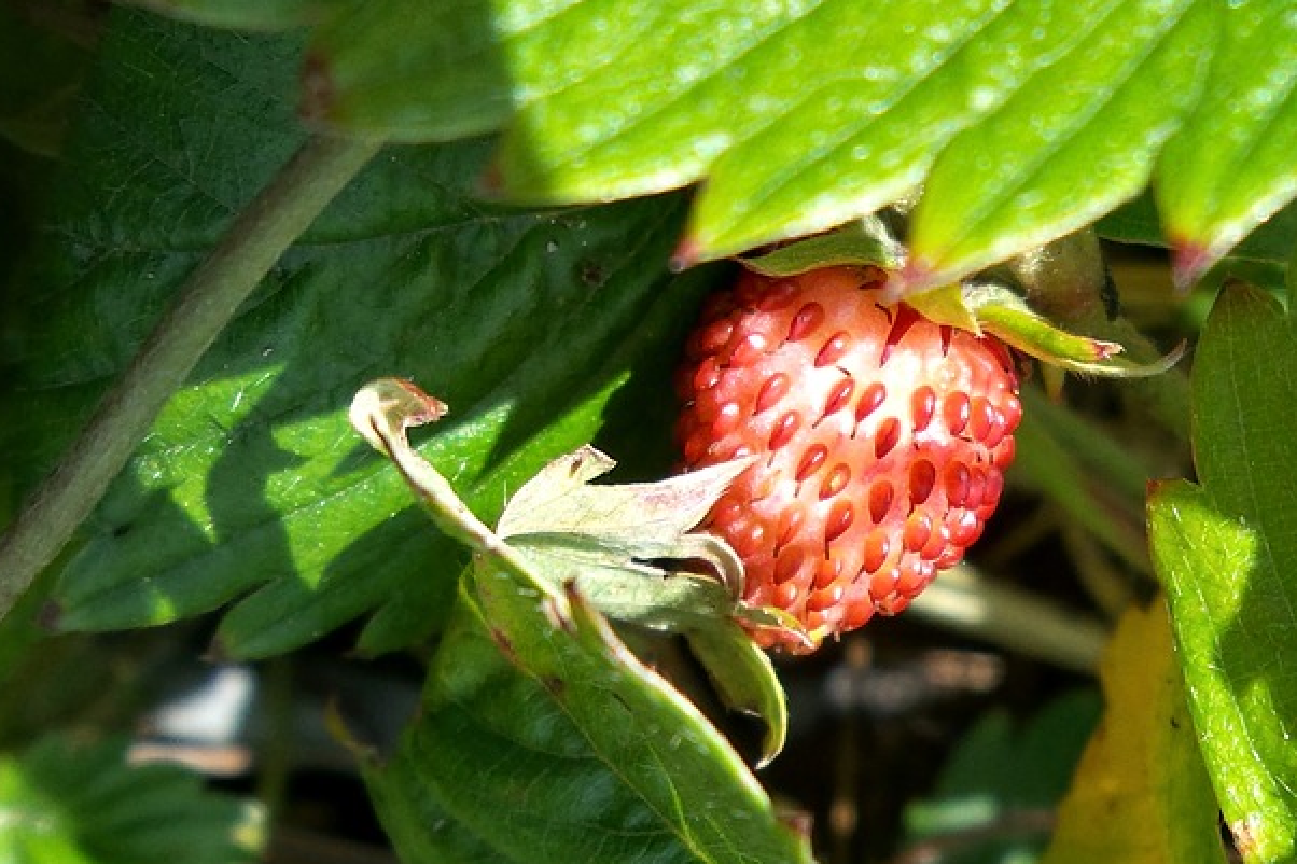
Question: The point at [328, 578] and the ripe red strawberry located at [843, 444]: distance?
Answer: about 0.9 inches

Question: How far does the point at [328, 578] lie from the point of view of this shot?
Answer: about 4.8 inches

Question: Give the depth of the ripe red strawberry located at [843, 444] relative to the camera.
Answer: about 4.6 inches

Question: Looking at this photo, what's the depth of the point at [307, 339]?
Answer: about 4.7 inches

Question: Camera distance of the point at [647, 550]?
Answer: about 4.4 inches

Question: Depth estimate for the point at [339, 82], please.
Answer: about 4.1 inches

